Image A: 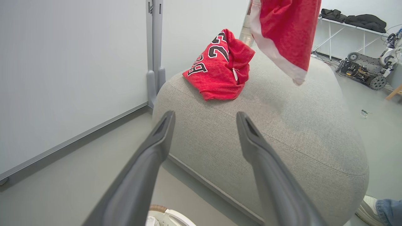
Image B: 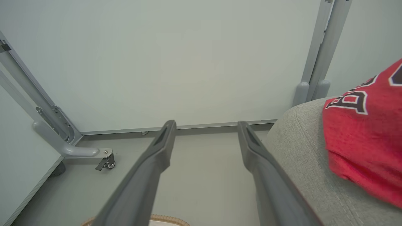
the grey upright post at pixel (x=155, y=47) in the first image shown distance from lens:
66 cm.
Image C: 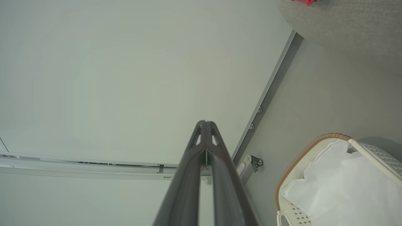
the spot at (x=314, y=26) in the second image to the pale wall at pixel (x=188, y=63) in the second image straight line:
37 cm.
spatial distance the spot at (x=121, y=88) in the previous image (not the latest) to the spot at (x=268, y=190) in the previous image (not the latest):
61 cm.
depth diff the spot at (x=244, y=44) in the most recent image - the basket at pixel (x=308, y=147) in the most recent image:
21 cm.
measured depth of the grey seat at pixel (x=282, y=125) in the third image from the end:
33 cm.
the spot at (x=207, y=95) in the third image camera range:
68 cm.
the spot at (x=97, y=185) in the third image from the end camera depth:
47 cm.
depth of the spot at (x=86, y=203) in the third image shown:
59 cm.
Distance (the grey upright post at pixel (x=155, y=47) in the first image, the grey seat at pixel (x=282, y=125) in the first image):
59 cm.
